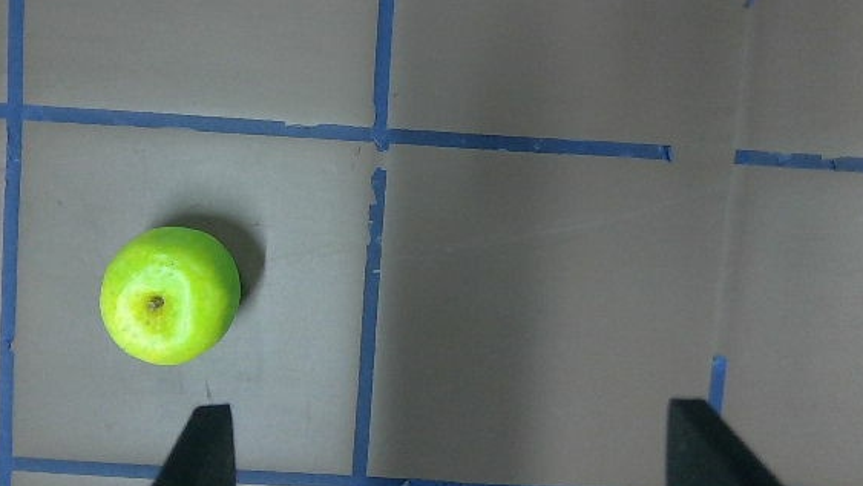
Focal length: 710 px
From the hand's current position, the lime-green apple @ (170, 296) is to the left.
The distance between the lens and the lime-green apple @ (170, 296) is 16.2 inches.
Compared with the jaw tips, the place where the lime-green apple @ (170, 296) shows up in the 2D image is higher.
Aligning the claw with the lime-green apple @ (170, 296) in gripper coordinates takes 5.6 inches to the left and 1.9 inches down.
